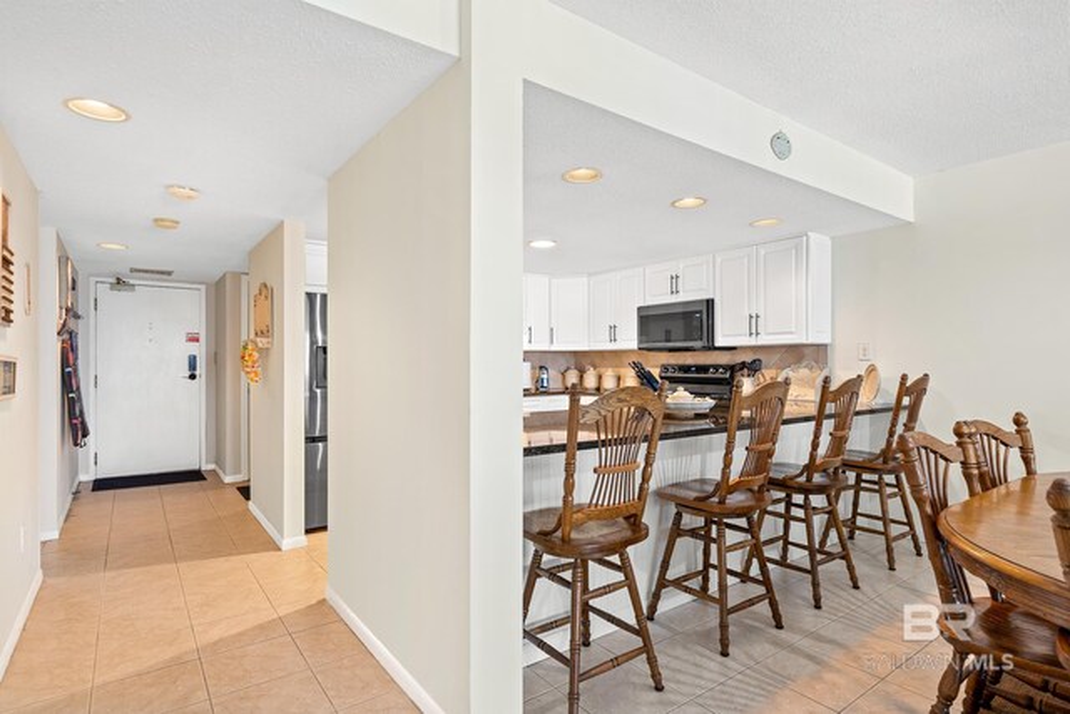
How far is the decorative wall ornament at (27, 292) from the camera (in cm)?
286.0
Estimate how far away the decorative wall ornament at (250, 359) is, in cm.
425.0
